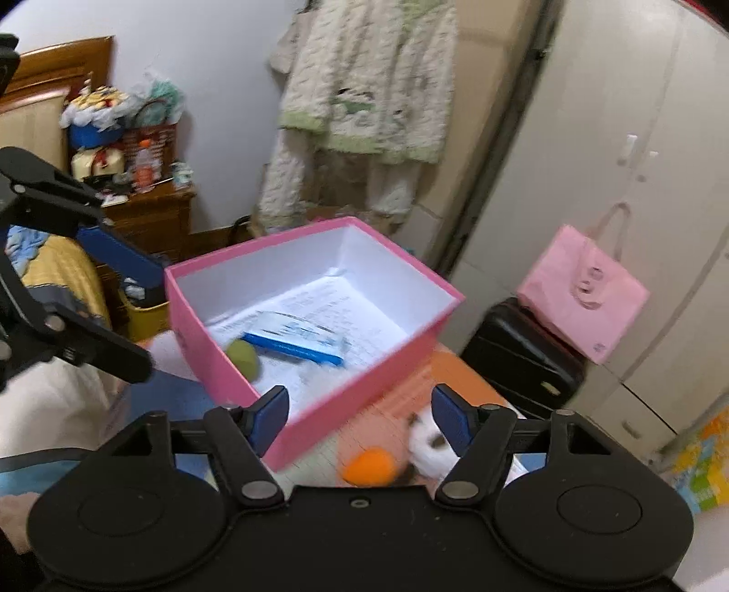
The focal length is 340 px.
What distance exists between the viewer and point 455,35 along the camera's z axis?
2.513ft

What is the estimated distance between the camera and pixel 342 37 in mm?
652

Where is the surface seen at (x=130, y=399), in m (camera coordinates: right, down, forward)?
(-0.247, 0.089, 0.300)

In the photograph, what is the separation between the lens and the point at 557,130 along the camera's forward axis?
28.76 inches

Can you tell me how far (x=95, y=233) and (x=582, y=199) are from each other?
3.375 ft

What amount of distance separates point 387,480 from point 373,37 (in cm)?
99.2

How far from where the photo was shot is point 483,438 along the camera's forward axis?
7.6cm

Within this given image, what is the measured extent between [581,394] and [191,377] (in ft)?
3.722

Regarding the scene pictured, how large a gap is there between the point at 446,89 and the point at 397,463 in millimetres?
1059

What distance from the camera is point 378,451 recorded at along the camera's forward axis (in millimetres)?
310

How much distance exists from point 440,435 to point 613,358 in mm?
887

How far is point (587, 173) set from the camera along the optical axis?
0.721 metres

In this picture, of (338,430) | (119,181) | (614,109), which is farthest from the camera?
(119,181)

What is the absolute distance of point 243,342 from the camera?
356 mm

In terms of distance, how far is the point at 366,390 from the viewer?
1.104 feet

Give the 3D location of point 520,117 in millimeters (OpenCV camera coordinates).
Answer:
(486, -602, 809)

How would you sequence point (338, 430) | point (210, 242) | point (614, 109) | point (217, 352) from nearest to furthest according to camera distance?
point (217, 352), point (338, 430), point (614, 109), point (210, 242)

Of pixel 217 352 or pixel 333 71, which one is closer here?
pixel 217 352

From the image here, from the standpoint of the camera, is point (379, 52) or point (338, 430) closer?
point (338, 430)

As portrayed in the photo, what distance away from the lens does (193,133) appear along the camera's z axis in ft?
3.722

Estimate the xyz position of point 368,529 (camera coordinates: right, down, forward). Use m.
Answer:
(0.002, 0.034, 0.047)

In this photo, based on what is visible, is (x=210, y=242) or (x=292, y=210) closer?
(x=292, y=210)

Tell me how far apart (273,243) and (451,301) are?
9.19 inches
